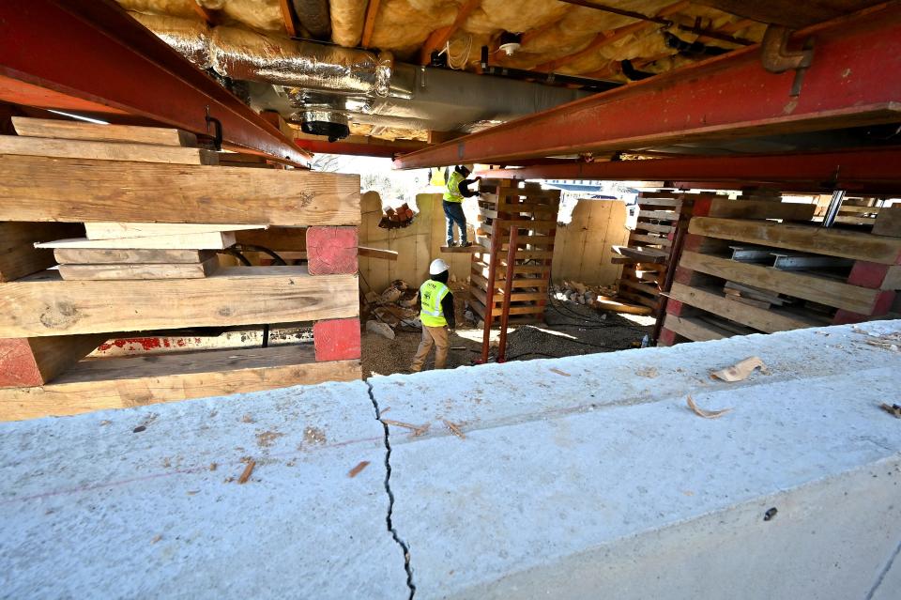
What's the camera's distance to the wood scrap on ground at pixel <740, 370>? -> 74 centimeters
